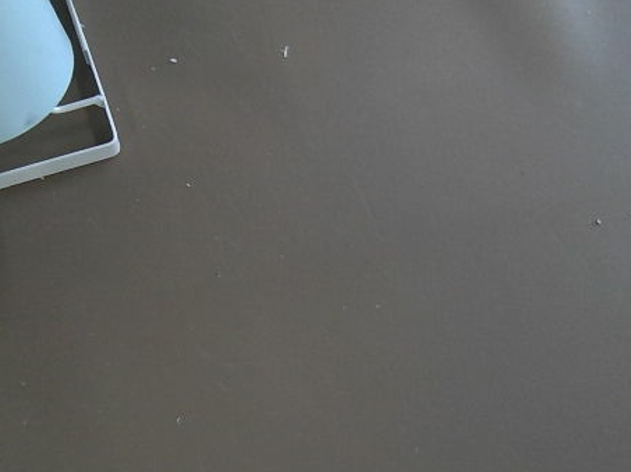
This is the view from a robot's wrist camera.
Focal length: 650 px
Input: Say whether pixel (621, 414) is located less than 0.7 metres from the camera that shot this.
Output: Yes
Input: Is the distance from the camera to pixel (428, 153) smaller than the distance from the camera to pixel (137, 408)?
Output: No
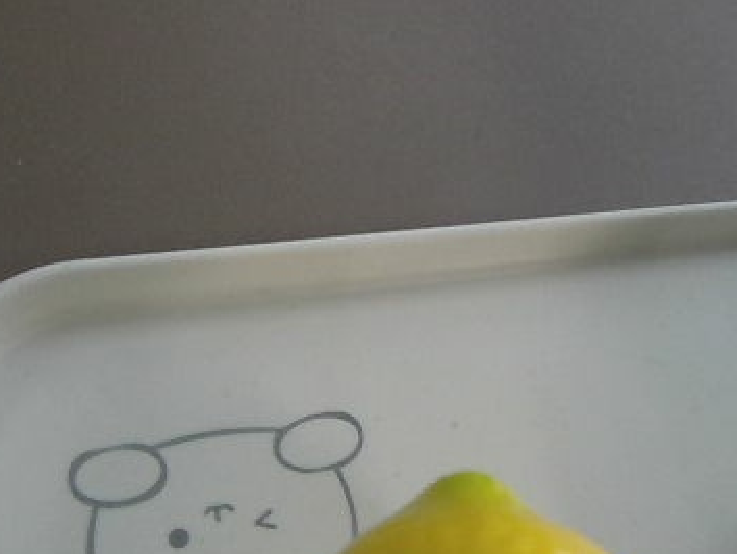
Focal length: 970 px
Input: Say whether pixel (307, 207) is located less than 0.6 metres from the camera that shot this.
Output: Yes
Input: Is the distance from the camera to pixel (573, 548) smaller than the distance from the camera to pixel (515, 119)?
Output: Yes
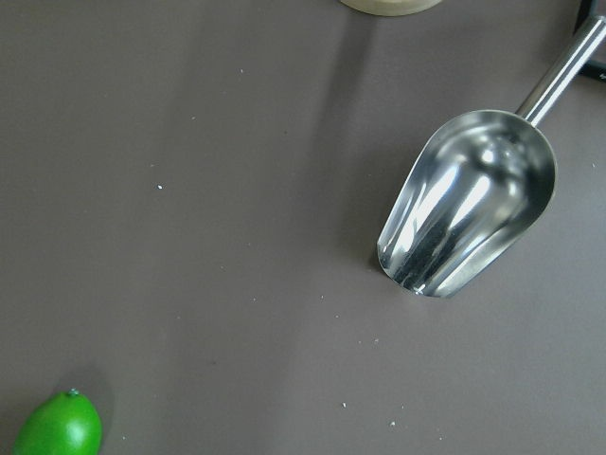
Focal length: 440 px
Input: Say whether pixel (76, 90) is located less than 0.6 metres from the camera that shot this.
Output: Yes
